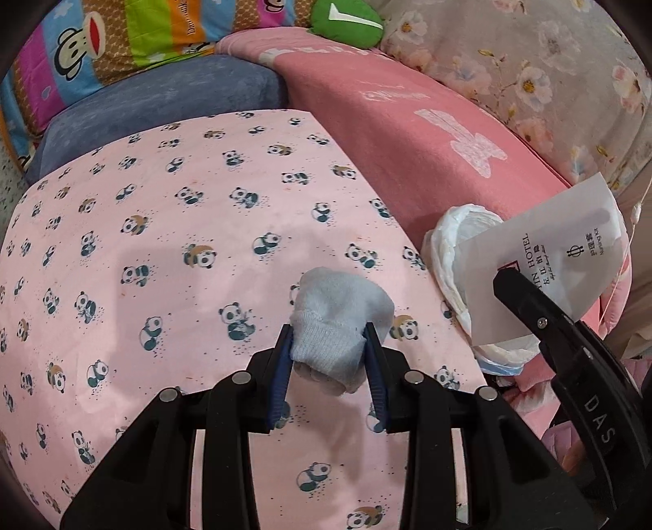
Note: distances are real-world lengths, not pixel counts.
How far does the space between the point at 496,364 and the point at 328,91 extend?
0.616m

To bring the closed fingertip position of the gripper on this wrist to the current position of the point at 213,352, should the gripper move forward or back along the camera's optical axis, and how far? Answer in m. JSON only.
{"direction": "forward", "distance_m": 0.059}

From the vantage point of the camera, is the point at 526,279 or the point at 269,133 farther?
the point at 269,133

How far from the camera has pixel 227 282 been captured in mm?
224

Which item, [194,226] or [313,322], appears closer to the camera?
[313,322]

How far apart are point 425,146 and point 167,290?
46.3 cm

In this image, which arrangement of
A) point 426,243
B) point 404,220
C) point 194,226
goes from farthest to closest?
1. point 404,220
2. point 426,243
3. point 194,226

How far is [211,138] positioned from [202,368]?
13.04 inches

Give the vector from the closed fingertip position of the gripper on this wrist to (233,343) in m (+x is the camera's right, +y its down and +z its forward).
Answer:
(-0.080, 0.033, 0.068)

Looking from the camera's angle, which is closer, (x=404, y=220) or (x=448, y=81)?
(x=404, y=220)

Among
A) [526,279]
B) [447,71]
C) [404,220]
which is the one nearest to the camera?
[526,279]

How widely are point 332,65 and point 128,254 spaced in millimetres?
660

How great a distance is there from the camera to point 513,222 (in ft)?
0.364

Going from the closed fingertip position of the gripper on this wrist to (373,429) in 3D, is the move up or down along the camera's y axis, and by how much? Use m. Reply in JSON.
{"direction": "down", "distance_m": 0.111}

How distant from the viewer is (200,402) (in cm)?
6.9

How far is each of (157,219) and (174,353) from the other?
0.508 ft

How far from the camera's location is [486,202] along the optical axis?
0.374m

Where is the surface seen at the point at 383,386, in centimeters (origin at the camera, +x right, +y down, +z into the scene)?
(1.9, 4.1, 7.6)

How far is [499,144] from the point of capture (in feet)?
1.769

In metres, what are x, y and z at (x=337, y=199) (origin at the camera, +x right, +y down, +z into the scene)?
(0.014, -0.083, 0.313)

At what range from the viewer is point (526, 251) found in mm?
102

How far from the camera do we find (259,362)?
0.295 ft

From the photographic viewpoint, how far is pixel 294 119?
0.407m

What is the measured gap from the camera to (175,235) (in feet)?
0.769

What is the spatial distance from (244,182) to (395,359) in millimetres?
279

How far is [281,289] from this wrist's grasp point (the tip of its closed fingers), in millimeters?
112

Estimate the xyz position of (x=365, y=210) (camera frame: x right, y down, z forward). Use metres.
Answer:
(0.049, -0.069, 0.314)
